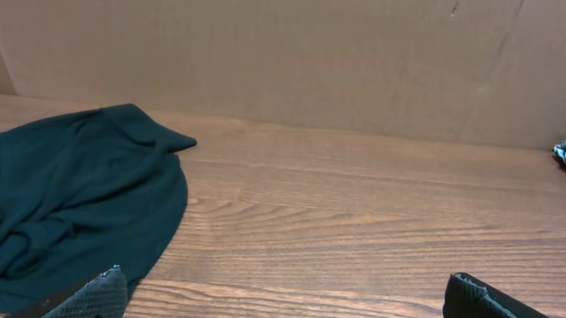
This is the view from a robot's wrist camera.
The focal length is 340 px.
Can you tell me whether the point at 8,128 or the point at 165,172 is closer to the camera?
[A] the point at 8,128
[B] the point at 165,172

B

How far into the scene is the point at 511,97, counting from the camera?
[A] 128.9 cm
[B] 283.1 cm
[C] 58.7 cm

C

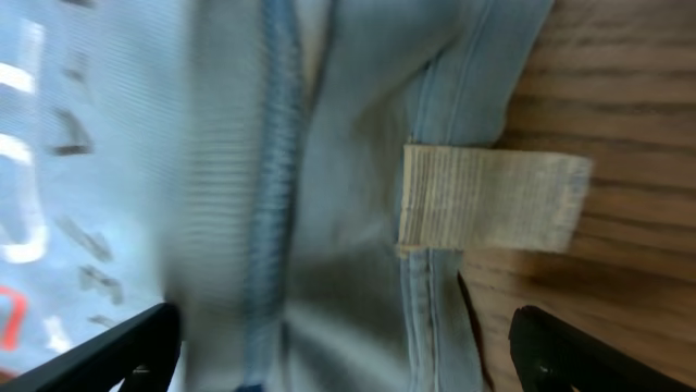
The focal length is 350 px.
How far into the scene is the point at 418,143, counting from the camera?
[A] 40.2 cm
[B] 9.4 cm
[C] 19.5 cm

B

